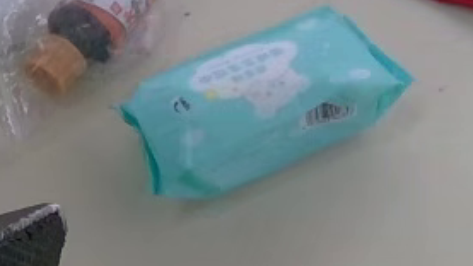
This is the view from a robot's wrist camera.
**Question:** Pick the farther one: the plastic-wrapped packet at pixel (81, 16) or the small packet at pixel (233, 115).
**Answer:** the plastic-wrapped packet

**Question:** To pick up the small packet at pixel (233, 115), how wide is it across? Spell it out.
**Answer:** five centimetres

